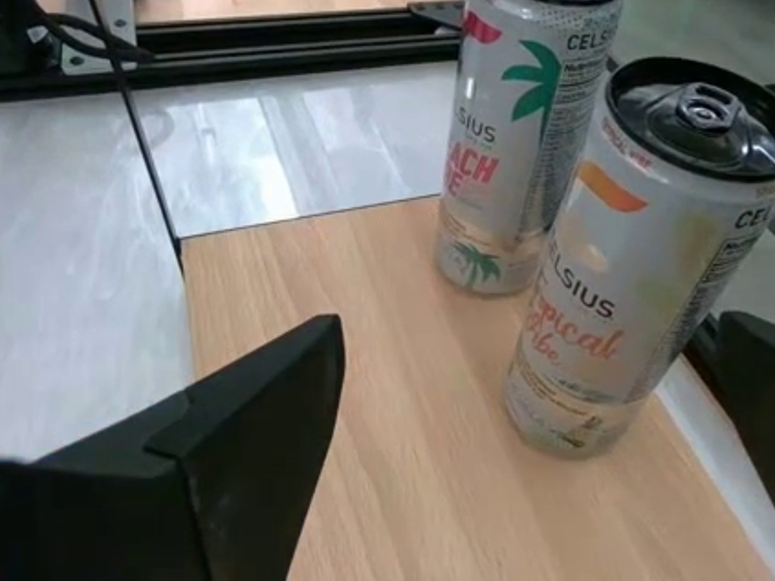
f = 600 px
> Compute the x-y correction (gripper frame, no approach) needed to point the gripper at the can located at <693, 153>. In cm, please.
It's 4.5 cm right and 2.6 cm up.
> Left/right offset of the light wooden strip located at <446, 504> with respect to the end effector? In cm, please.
Roughly 2.3 cm left.
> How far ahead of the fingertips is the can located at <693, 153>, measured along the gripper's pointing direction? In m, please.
It's 0.055 m.
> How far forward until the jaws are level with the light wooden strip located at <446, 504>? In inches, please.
Approximately 3.5 in.
